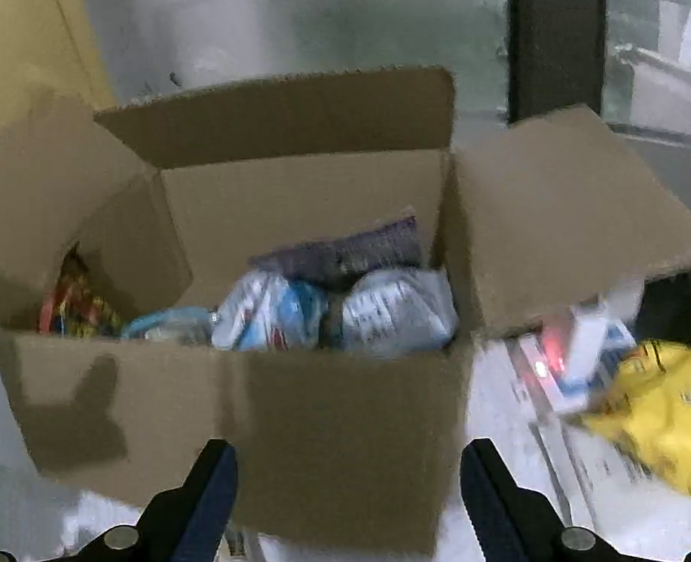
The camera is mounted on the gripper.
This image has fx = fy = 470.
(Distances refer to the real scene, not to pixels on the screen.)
Input: Distance, the spot at (597, 8) to the spot at (504, 530)? Round it. Reply in plain English.
Output: They're about 37 cm apart.
Input: Does the spot at (681, 468) appear closer to the camera than the spot at (597, 8) in this picture? (yes/no)
Output: Yes.
Input: Which is closer to the camera if you compare the spot at (427, 323) and the spot at (268, 18)? Reply in plain English.
Output: The spot at (427, 323) is closest.
Input: In terms of depth, which comes first from the camera: the spot at (496, 111) or the spot at (504, 530)? Reply in plain English.
Output: The closer one is the spot at (504, 530).
Input: What's the distance to the spot at (10, 320) from the camera position? Round it. Reply in plain English.
Output: Maybe 24 cm.
Input: Checking: how far is the spot at (681, 468) from the spot at (496, 111)? Round it. Reply in plain English.
Output: Best guess: 34 cm.
